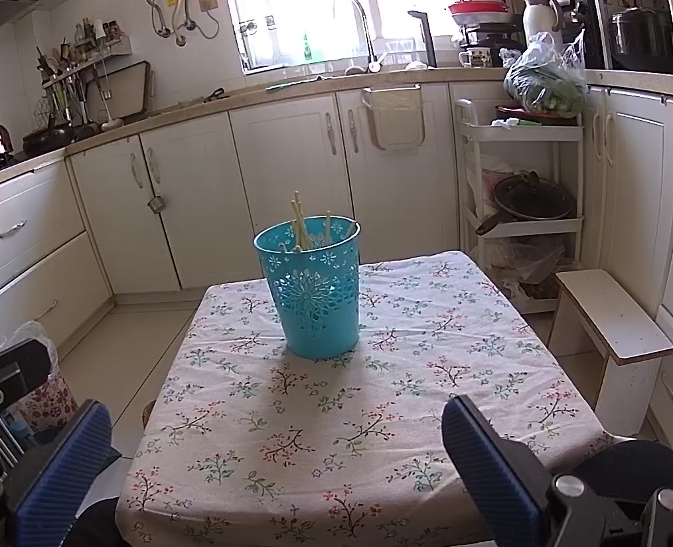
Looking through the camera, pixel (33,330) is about 0.92 m away.
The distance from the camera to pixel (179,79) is 1.71 m.
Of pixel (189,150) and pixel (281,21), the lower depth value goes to pixel (189,150).
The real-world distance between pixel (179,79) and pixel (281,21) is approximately 0.57 m.
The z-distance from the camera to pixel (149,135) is 1.32 m.
